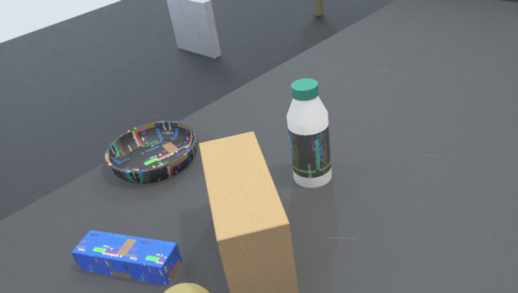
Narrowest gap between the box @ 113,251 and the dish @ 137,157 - 10.5 centimeters
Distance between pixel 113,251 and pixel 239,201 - 16.3 centimeters
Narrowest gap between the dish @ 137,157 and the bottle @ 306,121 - 14.0 centimeters
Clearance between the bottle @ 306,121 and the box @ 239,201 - 4.8 centimeters
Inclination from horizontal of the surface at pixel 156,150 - 0 deg
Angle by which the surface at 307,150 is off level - 90 deg
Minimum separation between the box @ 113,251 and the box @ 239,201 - 4.4 centimeters
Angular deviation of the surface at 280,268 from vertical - 0 deg
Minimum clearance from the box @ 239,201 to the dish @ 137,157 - 9.3 centimeters
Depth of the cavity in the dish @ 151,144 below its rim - 2.5 centimeters
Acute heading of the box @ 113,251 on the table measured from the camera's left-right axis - 18 deg
